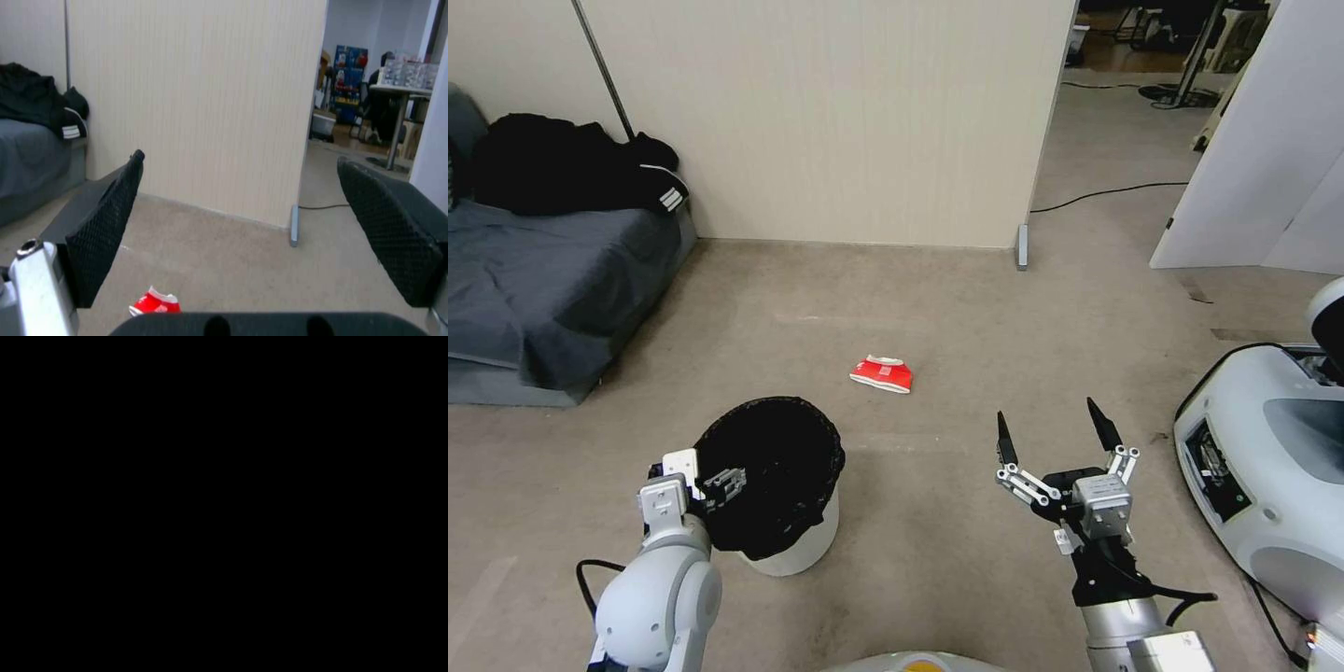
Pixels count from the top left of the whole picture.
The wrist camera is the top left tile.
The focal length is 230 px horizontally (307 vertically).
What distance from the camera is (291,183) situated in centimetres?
113.1

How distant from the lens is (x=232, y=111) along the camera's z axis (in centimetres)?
111.2

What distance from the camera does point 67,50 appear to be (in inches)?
47.19

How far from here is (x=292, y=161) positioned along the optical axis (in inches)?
43.74

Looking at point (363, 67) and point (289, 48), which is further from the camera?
point (363, 67)

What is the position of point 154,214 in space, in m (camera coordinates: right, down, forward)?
(-0.346, 0.170, 1.123)

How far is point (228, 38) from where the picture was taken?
1055 millimetres

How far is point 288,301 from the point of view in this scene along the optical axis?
775 millimetres

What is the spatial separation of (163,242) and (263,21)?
2.755 feet

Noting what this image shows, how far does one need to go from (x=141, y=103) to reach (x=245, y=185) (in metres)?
0.624

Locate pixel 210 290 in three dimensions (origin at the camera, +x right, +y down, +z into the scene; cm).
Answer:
(-4.7, 30.9, 76.8)

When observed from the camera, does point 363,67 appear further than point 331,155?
Yes

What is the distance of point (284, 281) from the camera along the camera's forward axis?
848mm

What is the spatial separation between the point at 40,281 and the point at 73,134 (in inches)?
49.80

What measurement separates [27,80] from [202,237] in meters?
1.069

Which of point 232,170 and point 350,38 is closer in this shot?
point 232,170

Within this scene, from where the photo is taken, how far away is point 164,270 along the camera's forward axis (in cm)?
81.5
